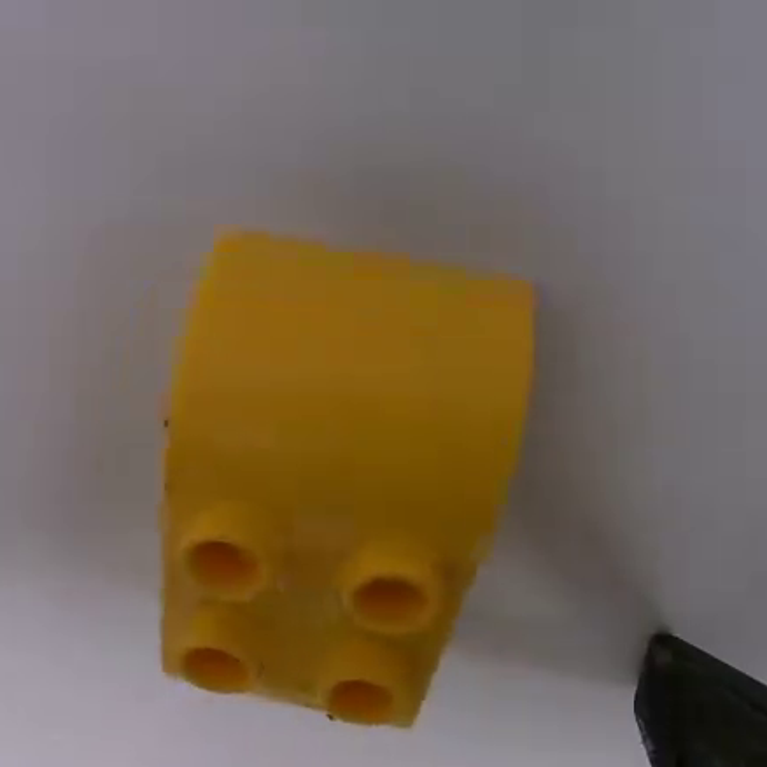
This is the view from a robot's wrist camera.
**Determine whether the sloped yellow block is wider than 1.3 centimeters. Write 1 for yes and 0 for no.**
1

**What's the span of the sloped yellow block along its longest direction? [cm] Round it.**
5

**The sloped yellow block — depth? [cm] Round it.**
6

